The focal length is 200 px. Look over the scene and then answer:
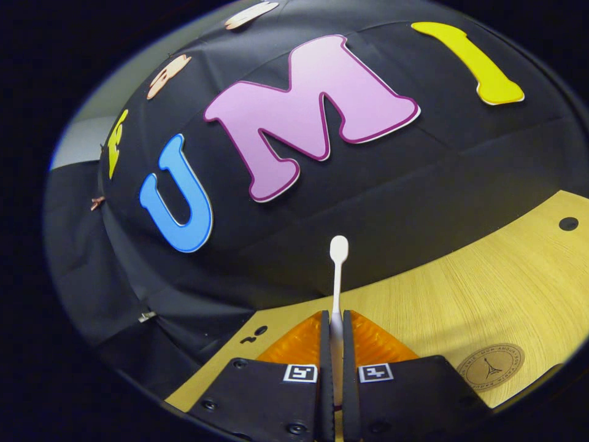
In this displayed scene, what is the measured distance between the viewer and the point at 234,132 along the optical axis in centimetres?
34.7

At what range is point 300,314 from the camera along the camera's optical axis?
479 mm

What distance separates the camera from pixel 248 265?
1.609ft

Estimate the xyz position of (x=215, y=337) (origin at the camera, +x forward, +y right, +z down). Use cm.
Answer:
(69.9, -39.2, 58.9)

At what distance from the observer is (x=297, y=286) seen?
0.49 meters

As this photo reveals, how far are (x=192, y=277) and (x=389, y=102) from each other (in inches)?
28.26

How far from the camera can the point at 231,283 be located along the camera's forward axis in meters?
0.55

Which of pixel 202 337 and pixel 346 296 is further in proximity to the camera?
pixel 202 337

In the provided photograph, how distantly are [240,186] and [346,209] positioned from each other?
0.723ft

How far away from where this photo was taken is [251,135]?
1.115 feet

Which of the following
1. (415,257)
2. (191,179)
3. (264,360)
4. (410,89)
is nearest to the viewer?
(264,360)

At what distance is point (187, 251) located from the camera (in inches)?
20.33

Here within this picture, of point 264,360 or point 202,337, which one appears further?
point 202,337

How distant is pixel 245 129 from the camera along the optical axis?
338mm

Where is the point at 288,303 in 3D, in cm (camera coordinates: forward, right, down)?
(54.1, -2.7, 27.7)

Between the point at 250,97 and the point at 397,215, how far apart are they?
0.39 meters

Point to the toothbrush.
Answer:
[337, 277]

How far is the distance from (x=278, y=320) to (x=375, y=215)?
424 mm
